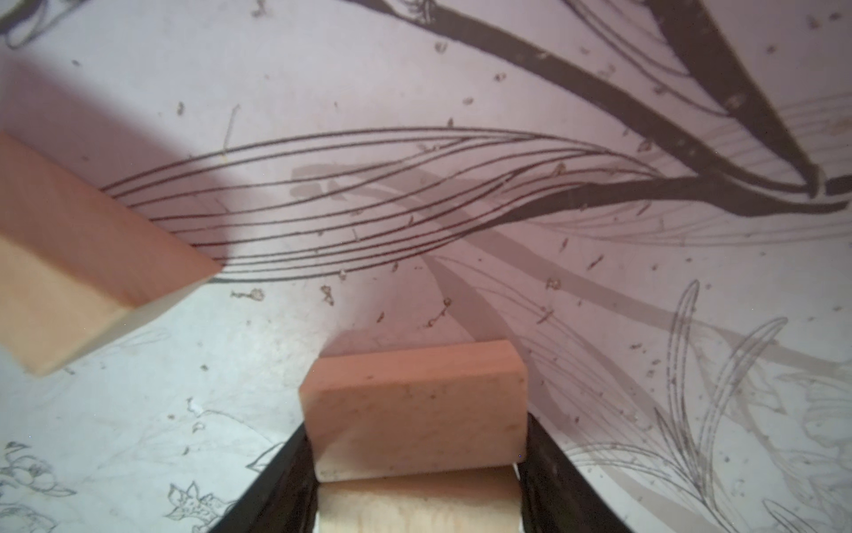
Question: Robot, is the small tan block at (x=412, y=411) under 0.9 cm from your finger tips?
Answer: No.

